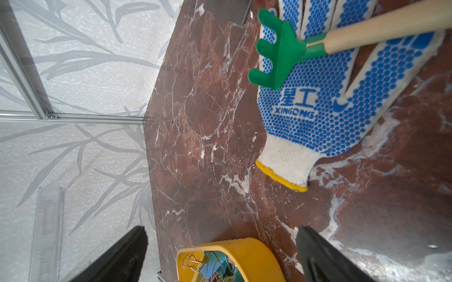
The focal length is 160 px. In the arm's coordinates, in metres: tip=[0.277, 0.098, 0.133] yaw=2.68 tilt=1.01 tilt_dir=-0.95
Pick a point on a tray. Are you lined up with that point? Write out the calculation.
Tray: at (256, 254)
Going straight down, the gripper lands at: (318, 189)
Offset right in the picture ≈ -0.053 m
Offset up in the picture ≈ -0.084 m
Picture right, in the arm's axes = (cos(yaw), sin(yaw)) = (cos(2.68), sin(2.68)) = (-0.895, 0.445)
Picture up, in the arm's axes = (-sin(yaw), cos(yaw)) = (-0.445, -0.895)
Move = offset right × picture right + offset up × picture up = -0.053 × (-0.895, 0.445) + (-0.084) × (-0.445, -0.895) = (0.085, 0.052) m
Goal = tip + move = (0.277, 0.098) + (0.085, 0.052) = (0.362, 0.150) m
Length of the move = √(0.085² + 0.052²) = 0.100 m
Lined up (within 0.02 m)? 0.100 ≥ 0.02, so no
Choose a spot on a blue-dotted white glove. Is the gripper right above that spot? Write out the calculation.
Blue-dotted white glove: at (317, 105)
Going straight down, the gripper lands at: (318, 189)
Offset right in the picture ≈ -0.002 m
Offset up in the picture ≈ 0.082 m
Picture right, in the arm's axes = (cos(yaw), sin(yaw)) = (cos(2.68), sin(2.68)) = (-0.895, 0.445)
Picture up, in the arm's axes = (-sin(yaw), cos(yaw)) = (-0.445, -0.895)
Move = offset right × picture right + offset up × picture up = -0.002 × (-0.895, 0.445) + 0.082 × (-0.445, -0.895) = (-0.035, -0.074) m
Goal = tip + move = (0.277, 0.098) + (-0.035, -0.074) = (0.242, 0.024) m
Length of the move = √((-0.035)² + (-0.074)²) = 0.082 m
Lined up (within 0.02 m)? 0.082 ≥ 0.02, so no
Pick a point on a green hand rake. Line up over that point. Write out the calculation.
Green hand rake: at (279, 56)
Going straight down, the gripper lands at: (318, 189)
Offset right in the picture ≈ -0.044 m
Offset up in the picture ≈ 0.140 m
Picture right, in the arm's axes = (cos(yaw), sin(yaw)) = (cos(2.68), sin(2.68)) = (-0.895, 0.445)
Picture up, in the arm's axes = (-sin(yaw), cos(yaw)) = (-0.445, -0.895)
Move = offset right × picture right + offset up × picture up = -0.044 × (-0.895, 0.445) + 0.140 × (-0.445, -0.895) = (-0.023, -0.145) m
Goal = tip + move = (0.277, 0.098) + (-0.023, -0.145) = (0.254, -0.047) m
Length of the move = √((-0.023)² + (-0.145)²) = 0.147 m
Lined up before moving (within 0.02 m)? 0.147 ≥ 0.02, so no
